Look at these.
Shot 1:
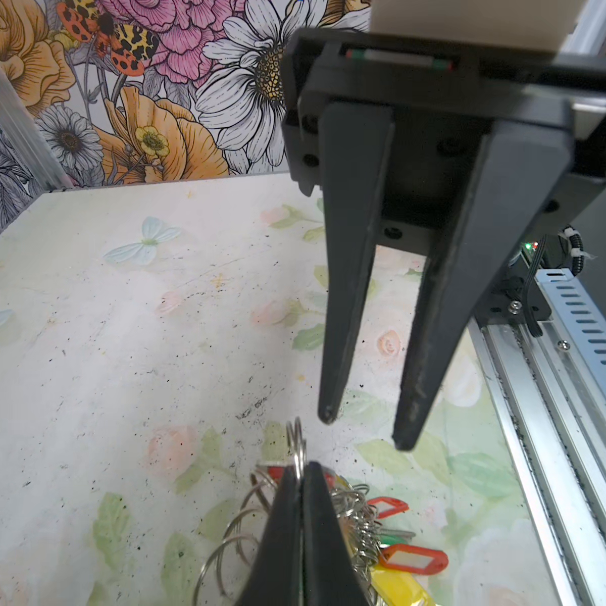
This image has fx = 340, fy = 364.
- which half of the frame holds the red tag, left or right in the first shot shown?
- Right
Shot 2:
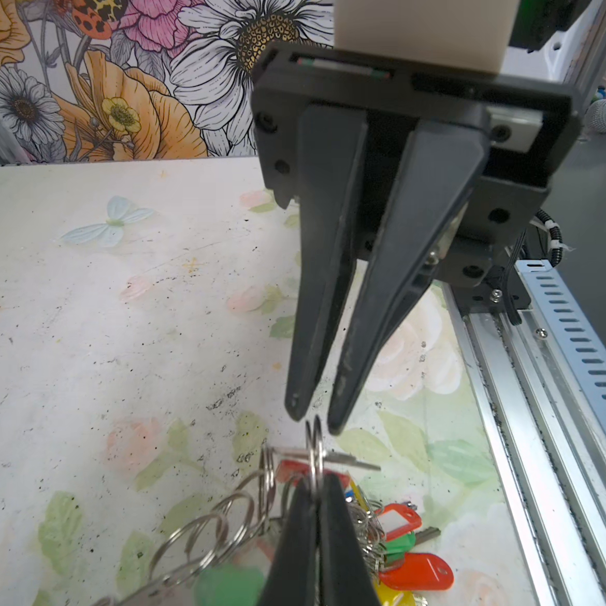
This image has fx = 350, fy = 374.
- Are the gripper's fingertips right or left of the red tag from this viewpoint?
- Left
